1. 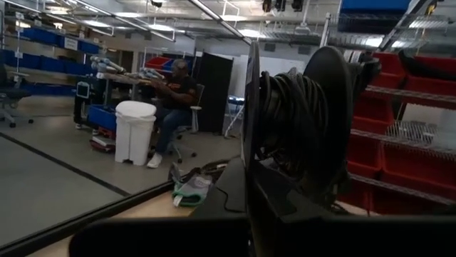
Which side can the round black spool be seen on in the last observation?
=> Right.
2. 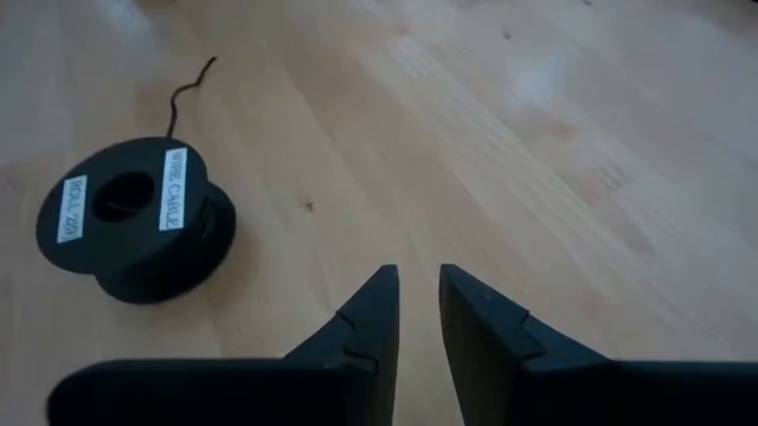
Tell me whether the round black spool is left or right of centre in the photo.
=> Left.
